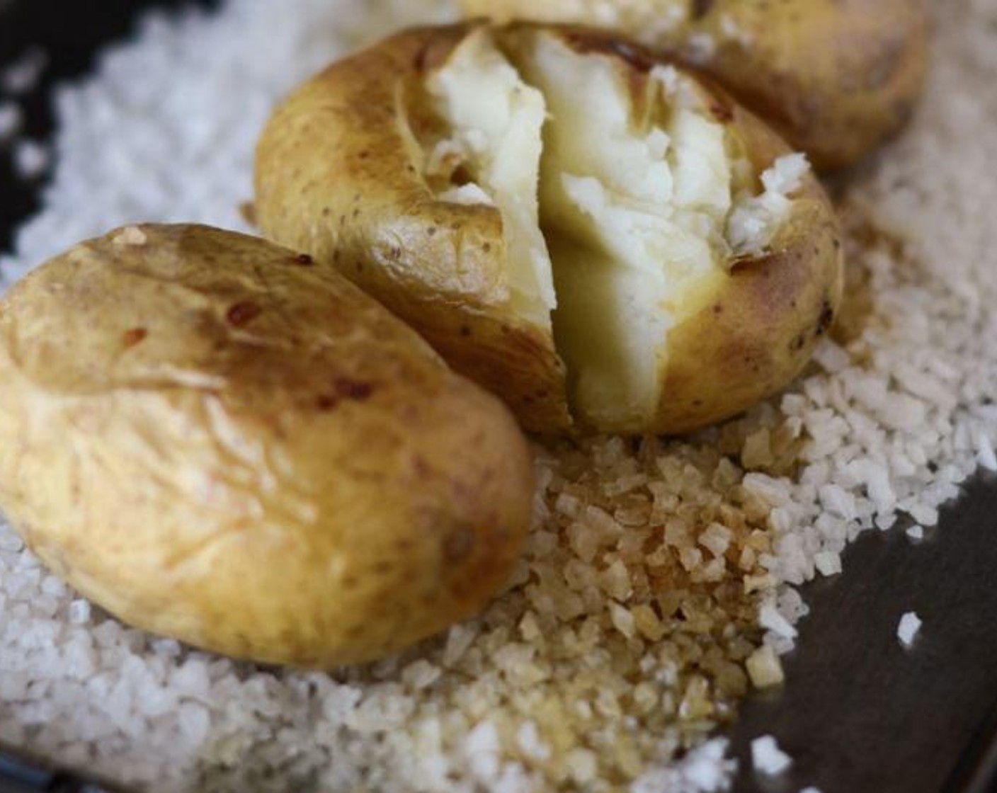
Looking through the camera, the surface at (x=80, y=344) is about 299 millimeters away.
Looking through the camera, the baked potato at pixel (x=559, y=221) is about 337 millimeters away.
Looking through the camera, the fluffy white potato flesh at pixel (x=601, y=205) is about 332 millimeters away.
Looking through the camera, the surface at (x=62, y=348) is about 300 millimeters away.
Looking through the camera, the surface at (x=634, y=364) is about 331 millimeters away.
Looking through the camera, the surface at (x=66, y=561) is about 301 millimeters away.
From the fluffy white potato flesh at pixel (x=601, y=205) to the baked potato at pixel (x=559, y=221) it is 8 millimeters.
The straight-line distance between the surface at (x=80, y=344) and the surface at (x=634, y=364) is 83 millimeters.
